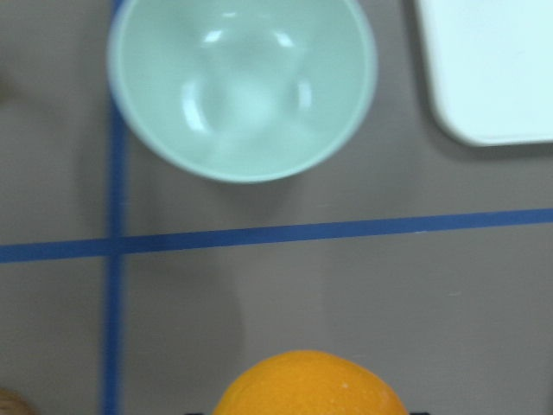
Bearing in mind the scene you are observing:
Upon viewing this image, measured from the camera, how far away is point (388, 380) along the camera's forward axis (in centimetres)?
24.9

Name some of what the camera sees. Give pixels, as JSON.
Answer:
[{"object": "orange", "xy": [308, 385]}]

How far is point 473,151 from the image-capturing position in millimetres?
285

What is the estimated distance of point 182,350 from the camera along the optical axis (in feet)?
0.767

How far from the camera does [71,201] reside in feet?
0.784

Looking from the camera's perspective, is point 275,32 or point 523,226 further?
point 523,226

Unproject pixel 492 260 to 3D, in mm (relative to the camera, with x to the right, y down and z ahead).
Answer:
(148, 35, 274)

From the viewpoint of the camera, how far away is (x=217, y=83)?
0.246 m

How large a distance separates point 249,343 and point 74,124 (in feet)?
0.561

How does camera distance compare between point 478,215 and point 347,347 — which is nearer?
point 347,347

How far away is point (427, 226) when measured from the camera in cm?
27.1

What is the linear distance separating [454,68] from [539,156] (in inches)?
3.53

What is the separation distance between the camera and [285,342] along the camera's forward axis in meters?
0.244

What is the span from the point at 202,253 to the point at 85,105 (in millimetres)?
117

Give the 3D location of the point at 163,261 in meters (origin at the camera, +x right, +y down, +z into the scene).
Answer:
(-0.068, 0.031, 0.241)

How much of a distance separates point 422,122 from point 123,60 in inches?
7.79

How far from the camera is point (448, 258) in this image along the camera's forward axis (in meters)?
0.269

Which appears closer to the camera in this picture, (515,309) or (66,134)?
(66,134)
